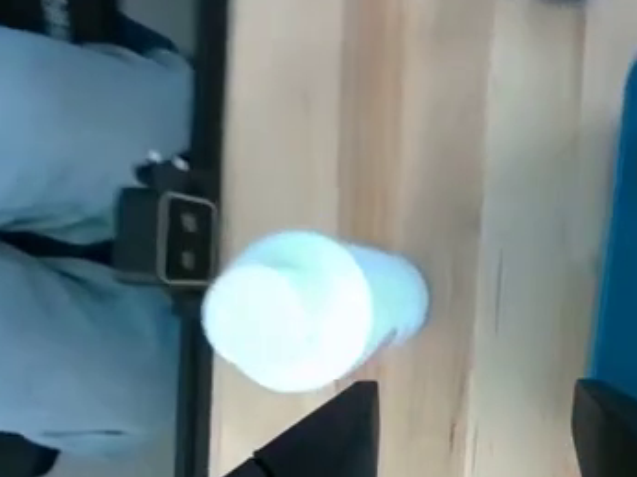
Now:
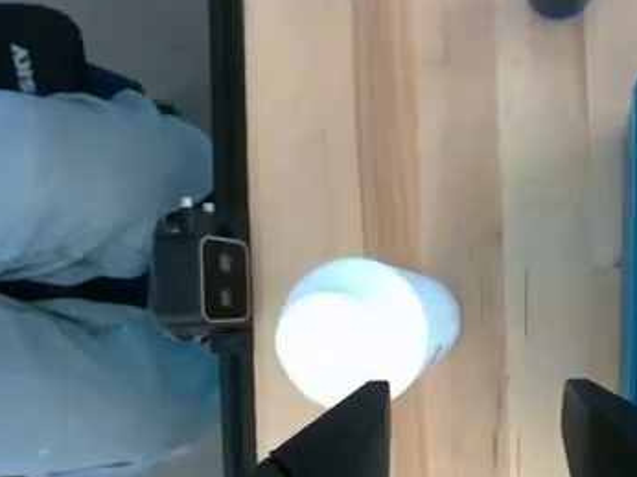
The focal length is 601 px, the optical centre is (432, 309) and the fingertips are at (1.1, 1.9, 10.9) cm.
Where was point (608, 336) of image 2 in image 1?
[577, 332]
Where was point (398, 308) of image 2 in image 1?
[343, 287]
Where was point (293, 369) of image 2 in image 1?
[223, 343]
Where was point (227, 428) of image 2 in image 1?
[186, 399]
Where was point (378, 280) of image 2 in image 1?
[324, 257]
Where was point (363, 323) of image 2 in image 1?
[301, 300]
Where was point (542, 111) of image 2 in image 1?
[533, 93]
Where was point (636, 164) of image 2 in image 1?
[619, 158]
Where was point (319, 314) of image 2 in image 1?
[256, 287]
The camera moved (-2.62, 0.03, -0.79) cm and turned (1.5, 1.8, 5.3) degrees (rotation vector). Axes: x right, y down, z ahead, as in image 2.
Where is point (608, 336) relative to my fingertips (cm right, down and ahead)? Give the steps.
Match in image 1: (577, 332)
Lens distortion: small
With the camera's turn undone = (577, 332) rotated by (-1.5, -1.8, -5.3) degrees = (560, 335)
Disparity in x = 560 - 608 = -48 px
Pixels from centre = 560 - 432 = 128 px
Depth = (focal length * move right - pixels from centre * move ahead) / disparity = (601 * (-2.62) - 128 * (-0.79)) / (-48) = (-1574.62 - (-101.12)) / (-48) = -1473.5 / (-48) = 30.7 cm
Right of the camera = (x - centre x) * depth / focal length = (608 - 432) * 30.7 / 601 = 9.0 cm
Down from the camera = (y - centre y) * depth / focal length = (336 - 309) * 30.7 / 601 = 1.4 cm
From the fingertips = (right, down, depth) - fingertips = (9.0, 1.4, 30.7) - (1.1, 1.9, 10.9) = (7.9, -0.5, 19.8) cm
If I closed now, would that point be between the fingertips? no
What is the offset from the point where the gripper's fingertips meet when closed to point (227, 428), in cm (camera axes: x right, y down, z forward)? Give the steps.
Match in image 1: (186, 399)
Lens distortion: small
With the camera's turn undone = (186, 399) rotated by (-1.5, -1.8, -5.3) degrees = (173, 440)
Disparity in x = 173 - 227 = -54 px
Pixels from centre = 173 - 432 = -259 px
Depth = (focal length * move right - pixels from centre * move ahead) / disparity = (601 * (-2.62) - (-259) * (-0.79)) / (-54) = (-1574.62 - 204.61) / (-54) = -1779.23 / (-54) = 32.9 cm
Right of the camera = (x - centre x) * depth / focal length = (227 - 432) * 32.9 / 601 = -11.2 cm
Down from the camera = (y - centre y) * depth / focal length = (428 - 309) * 32.9 / 601 = 6.5 cm
From the fingertips = (right, down, depth) - fingertips = (-11.2, 6.5, 32.9) - (1.1, 1.9, 10.9) = (-12.3, 4.6, 22.0) cm
If I closed now, would that point be between the fingertips? no
